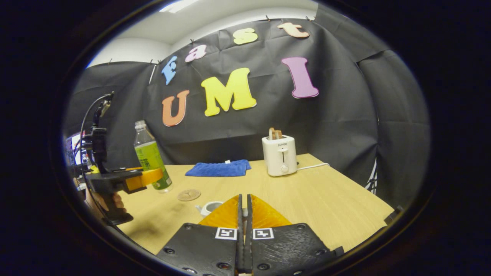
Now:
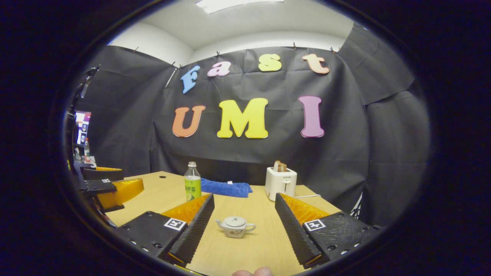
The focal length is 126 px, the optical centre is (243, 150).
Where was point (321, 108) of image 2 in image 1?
[308, 67]
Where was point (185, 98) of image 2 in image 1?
[168, 89]
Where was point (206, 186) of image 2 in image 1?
[202, 170]
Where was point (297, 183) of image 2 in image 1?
[299, 151]
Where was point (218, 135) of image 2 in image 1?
[206, 114]
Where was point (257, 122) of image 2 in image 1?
[242, 91]
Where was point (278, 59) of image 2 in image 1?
[253, 32]
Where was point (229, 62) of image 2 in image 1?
[204, 45]
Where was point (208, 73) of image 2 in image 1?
[185, 60]
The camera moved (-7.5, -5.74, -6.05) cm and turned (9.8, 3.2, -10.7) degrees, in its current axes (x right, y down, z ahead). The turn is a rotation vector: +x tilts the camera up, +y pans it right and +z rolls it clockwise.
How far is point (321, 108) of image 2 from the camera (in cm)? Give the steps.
Match in image 1: (308, 67)
Lens distortion: too large to triangulate
Estimated depth ~ 68.5 cm
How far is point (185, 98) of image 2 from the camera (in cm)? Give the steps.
Match in image 1: (168, 89)
Lens distortion: too large to triangulate
Estimated depth ~ 105.0 cm
